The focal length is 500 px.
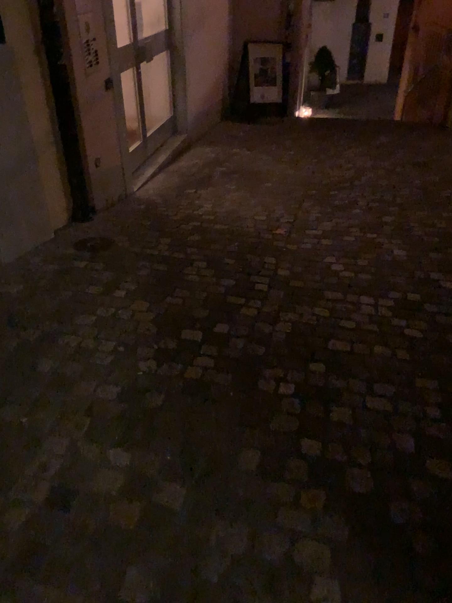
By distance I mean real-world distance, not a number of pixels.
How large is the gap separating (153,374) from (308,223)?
87.4 inches

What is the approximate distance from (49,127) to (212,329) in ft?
6.01

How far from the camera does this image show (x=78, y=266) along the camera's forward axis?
2.91m

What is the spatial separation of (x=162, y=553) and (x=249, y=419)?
1.95ft

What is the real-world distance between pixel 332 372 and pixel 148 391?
30.1 inches

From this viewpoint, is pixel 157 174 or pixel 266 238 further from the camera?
pixel 157 174

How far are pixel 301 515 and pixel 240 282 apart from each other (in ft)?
5.14

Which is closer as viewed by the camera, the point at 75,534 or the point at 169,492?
the point at 75,534

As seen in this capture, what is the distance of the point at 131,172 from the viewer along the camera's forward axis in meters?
4.45

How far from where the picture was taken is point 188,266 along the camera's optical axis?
9.82 feet

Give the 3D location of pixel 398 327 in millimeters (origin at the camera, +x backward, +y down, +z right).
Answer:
(-2424, 158, 845)

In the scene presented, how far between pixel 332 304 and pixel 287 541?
1.47 m

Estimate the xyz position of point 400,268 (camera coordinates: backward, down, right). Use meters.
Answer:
(-3.06, -0.16, 1.08)

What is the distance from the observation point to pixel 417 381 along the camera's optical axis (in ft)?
6.68

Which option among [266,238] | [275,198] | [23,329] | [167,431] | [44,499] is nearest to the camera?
[44,499]

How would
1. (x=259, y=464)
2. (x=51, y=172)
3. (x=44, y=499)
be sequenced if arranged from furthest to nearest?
(x=51, y=172) > (x=259, y=464) > (x=44, y=499)

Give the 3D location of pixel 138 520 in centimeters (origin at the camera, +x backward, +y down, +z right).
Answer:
(-139, 63, -24)

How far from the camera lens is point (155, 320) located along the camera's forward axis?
2.38m

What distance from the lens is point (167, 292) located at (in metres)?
2.66

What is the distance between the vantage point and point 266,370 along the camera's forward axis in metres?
2.07

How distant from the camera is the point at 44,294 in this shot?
101 inches

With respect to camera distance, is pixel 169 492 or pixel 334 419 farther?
pixel 334 419

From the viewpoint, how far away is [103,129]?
3.70m
